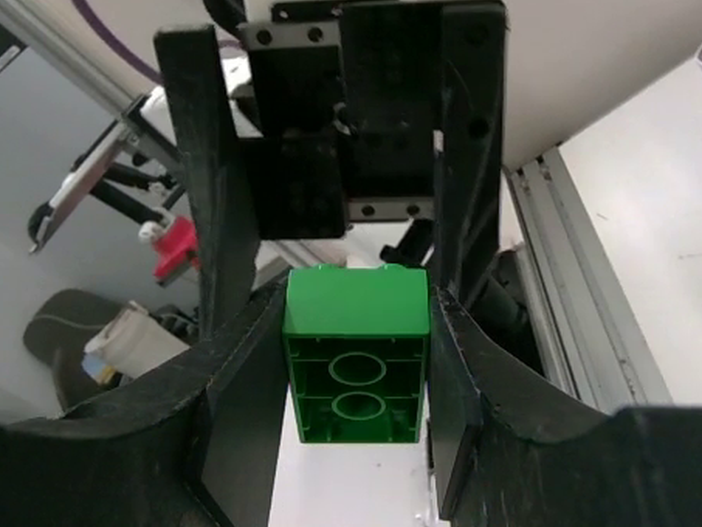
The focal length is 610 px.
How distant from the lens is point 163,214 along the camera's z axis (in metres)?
1.552

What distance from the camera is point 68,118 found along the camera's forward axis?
2.338 meters

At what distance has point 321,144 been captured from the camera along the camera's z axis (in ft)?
0.788

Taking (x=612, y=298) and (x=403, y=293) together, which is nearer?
(x=403, y=293)

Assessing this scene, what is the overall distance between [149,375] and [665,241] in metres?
0.522

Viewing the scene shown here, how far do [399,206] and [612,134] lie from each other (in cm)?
50.0

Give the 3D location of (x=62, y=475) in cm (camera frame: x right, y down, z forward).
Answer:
(-2.3, 1.7, 5.0)

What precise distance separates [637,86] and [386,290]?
0.711m

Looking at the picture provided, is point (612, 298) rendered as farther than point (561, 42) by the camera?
No

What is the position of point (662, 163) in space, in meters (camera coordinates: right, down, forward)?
(0.306, -0.098, 0.575)

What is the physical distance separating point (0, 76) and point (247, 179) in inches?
96.66

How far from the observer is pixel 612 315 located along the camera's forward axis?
1.680 ft

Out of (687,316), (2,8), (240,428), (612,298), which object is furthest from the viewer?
(2,8)

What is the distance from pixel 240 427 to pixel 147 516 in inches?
1.32

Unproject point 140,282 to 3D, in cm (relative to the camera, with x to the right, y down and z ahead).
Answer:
(-95.2, 8.4, 281.1)

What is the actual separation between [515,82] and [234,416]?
0.713 meters

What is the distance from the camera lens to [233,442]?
0.093m

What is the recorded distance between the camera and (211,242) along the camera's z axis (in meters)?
0.212

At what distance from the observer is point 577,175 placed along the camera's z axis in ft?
2.176

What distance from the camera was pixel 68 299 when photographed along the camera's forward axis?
278.8 cm

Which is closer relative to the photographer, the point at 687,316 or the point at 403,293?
the point at 403,293

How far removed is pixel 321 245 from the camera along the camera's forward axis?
890 millimetres

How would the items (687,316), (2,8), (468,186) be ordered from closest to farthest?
(468,186)
(687,316)
(2,8)
